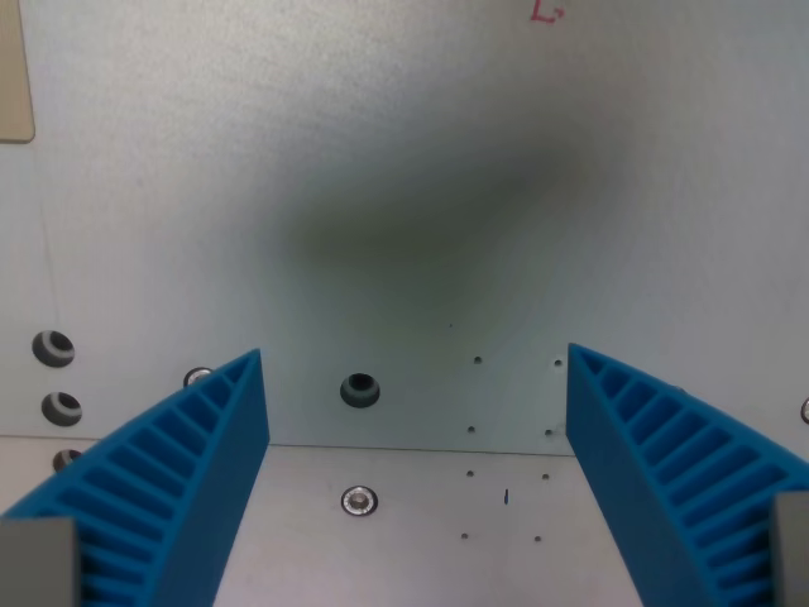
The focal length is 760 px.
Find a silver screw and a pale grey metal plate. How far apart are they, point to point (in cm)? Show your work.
Silver screw: pixel (360, 501), depth ≈ 31.8 cm
Pale grey metal plate: pixel (417, 190), depth ≈ 26.3 cm
Gap across the image ≈ 12.3 cm
Depth gap = 31.8 − 26.3 = 5.5 cm
Total distance = √(gap across the image² + depth gap²) = √(12.3² + 5.5²) = 13.5 cm
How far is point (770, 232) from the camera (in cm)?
27.1
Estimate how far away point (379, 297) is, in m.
0.280
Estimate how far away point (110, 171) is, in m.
0.258
